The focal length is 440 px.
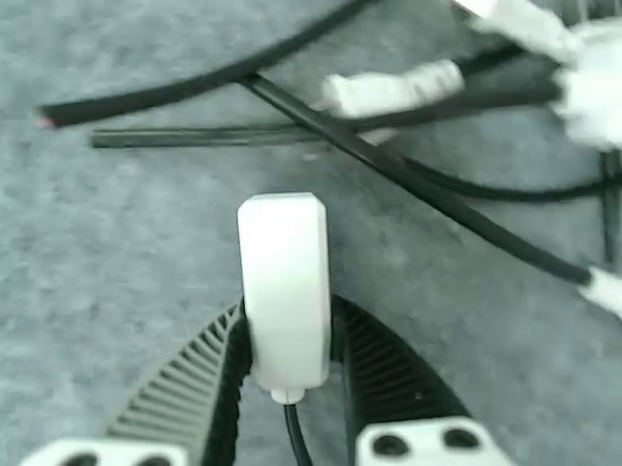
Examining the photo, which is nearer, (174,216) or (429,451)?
(429,451)

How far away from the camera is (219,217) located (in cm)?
13.3

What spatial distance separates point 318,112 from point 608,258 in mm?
112

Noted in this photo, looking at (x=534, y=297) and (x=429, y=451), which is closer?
(x=429, y=451)

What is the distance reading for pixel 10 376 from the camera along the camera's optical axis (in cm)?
12.7

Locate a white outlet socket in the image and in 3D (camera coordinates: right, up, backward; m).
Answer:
(281, 252), at (-0.007, -0.005, -0.108)

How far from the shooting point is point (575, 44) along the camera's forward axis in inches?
5.02

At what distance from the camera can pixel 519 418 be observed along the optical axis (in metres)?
0.148

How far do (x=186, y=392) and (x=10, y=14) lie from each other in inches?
4.66

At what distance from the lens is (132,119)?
0.129 meters

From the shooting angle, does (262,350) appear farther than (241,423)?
No

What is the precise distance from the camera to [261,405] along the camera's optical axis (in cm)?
13.6

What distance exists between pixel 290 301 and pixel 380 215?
0.046 meters

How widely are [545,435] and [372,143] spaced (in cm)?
11.5

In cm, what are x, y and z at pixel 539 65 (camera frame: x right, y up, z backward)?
(7.6, 5.5, -14.5)

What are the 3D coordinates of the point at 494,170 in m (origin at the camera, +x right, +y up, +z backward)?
(0.060, 0.021, -0.144)

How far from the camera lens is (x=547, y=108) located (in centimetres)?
14.6

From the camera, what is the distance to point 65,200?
5.03 inches
